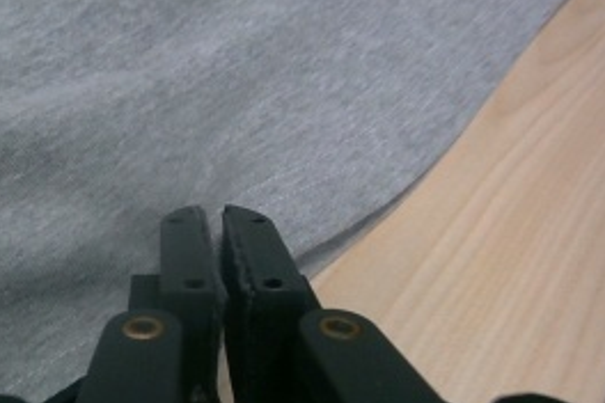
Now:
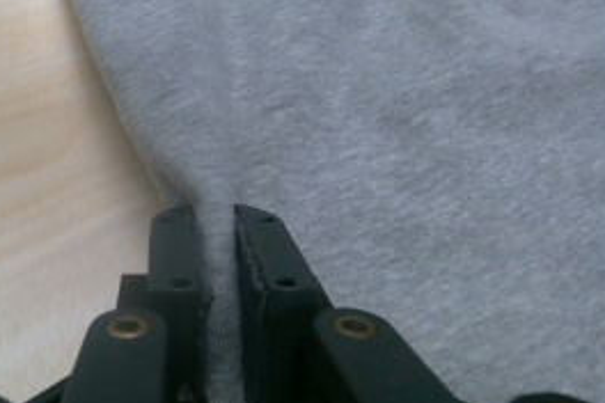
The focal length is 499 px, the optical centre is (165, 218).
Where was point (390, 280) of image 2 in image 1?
out of view
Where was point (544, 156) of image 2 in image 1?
out of view
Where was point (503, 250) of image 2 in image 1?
[96, 56]
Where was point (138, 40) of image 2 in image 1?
out of view
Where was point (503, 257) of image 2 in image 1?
[96, 62]
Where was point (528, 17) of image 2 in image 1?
out of view
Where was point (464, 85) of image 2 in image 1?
out of view
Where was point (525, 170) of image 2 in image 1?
out of view
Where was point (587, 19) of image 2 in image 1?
out of view
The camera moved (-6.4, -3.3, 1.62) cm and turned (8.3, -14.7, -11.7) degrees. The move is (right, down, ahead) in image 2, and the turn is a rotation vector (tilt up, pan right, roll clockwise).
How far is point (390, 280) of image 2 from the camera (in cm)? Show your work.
In image 1: out of view, so can't triangulate
Depth: about 10.5 cm
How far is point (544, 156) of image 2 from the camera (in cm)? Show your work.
In image 1: out of view, so can't triangulate
Depth: about 13.6 cm
